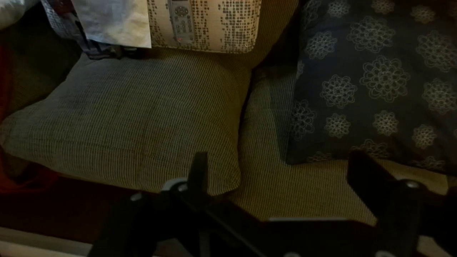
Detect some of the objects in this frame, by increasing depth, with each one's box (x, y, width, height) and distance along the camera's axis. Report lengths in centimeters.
- dark blue floral pillow: [287, 0, 170, 174], 57.4 cm
- gray remote control: [169, 0, 25, 44], 60.0 cm
- white paper: [72, 0, 79, 48], 61.8 cm
- red cloth: [0, 45, 58, 148], 70.2 cm

